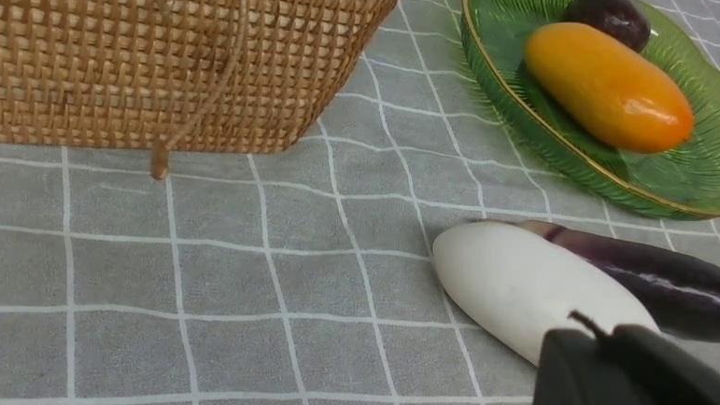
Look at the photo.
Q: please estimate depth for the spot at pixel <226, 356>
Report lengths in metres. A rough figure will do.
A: About 0.37 m from the camera.
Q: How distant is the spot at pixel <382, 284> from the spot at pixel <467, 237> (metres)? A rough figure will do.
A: They're about 0.05 m apart.
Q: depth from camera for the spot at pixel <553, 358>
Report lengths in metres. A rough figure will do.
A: Estimated at 0.11 m.
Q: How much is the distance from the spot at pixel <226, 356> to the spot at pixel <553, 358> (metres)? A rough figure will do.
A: About 0.27 m apart.
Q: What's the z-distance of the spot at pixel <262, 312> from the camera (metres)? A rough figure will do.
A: The camera is 0.39 m from the spot at pixel <262, 312>.
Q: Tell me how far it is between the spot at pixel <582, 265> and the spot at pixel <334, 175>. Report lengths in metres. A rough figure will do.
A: The distance is about 0.14 m.
